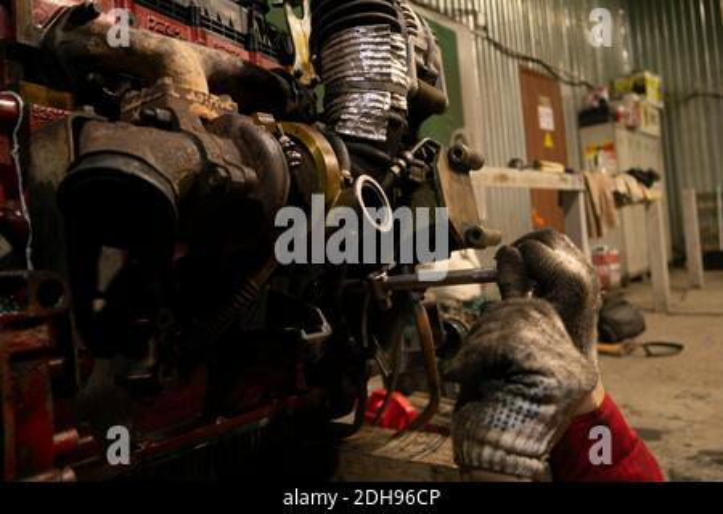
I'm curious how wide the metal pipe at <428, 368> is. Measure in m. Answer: 0.016 m
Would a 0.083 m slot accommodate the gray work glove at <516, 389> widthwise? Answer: No
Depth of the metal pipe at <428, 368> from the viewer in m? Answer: 0.964 m
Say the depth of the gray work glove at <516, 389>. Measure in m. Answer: 0.661 m
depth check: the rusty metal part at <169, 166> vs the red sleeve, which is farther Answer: The red sleeve
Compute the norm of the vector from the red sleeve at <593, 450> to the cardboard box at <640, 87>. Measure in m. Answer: 3.797 m
